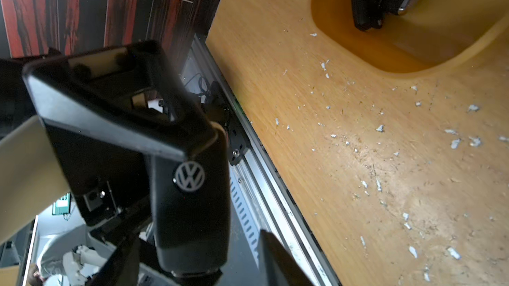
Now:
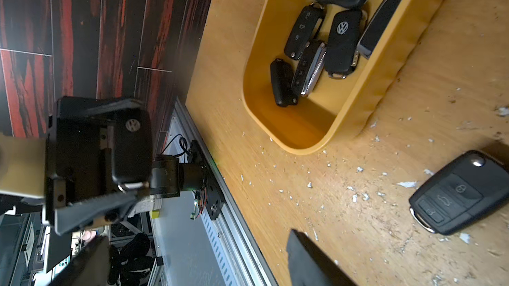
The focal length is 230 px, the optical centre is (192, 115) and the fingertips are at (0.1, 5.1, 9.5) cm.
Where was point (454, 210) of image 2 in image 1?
out of view
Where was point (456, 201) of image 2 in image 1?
out of view
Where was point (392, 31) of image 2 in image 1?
out of view
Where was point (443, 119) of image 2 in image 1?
out of view
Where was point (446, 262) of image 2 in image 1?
out of view
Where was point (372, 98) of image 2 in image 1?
out of view
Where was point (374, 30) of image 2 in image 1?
out of view
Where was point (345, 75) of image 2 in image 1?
out of view
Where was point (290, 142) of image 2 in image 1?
[384, 68]
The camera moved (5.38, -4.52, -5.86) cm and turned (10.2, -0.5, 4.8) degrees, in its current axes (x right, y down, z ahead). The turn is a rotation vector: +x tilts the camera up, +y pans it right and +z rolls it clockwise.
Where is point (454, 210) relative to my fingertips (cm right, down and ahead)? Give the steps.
Same point in image 1: out of view, so can't triangulate
Estimated depth ≈ 16.7 cm
Right of the camera ≈ 19.2 cm
Down from the camera ≈ 6.5 cm
Offset = (right, down, depth) − fingertips = (19.2, 6.5, 16.7) − (0.1, 5.1, 9.5) = (19.1, 1.4, 7.2) cm
Would the fingertips close on that exact spot? no
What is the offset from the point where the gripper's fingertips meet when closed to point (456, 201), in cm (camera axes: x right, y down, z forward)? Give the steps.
Same point in image 1: out of view, so can't triangulate
Estimated depth ≈ 16.6 cm
Right of the camera ≈ 19.2 cm
Down from the camera ≈ 5.8 cm
Offset = (right, down, depth) − fingertips = (19.2, 5.8, 16.6) − (0.1, 5.1, 9.5) = (19.1, 0.7, 7.1) cm
Would the fingertips close on that exact spot? no
